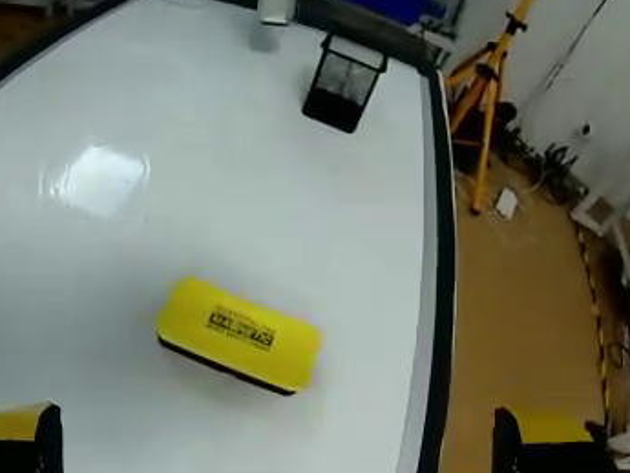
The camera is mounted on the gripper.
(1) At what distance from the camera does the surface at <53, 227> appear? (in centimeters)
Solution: ~27.6 cm
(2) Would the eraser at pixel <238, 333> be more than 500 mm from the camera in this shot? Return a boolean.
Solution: false
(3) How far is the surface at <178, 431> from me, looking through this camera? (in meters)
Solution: ~0.220 m
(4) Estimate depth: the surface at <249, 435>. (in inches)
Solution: ~9.2 in
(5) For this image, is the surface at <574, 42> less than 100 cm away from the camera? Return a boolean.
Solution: false
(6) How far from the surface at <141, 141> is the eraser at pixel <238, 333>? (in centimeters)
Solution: ~23.8 cm
